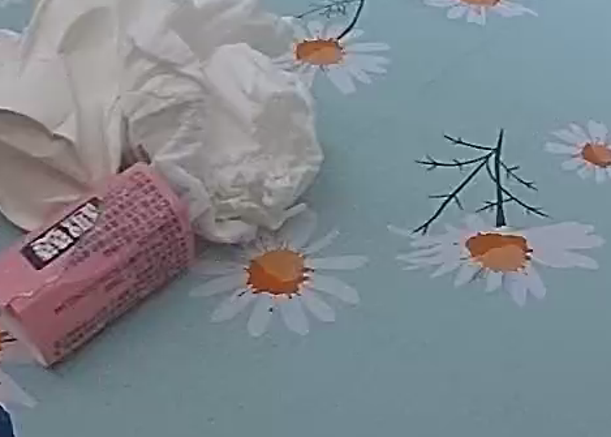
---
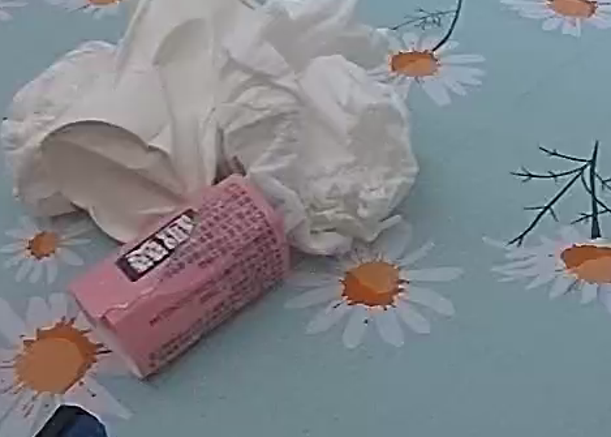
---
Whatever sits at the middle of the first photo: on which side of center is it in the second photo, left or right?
Right
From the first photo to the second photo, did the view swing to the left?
Yes
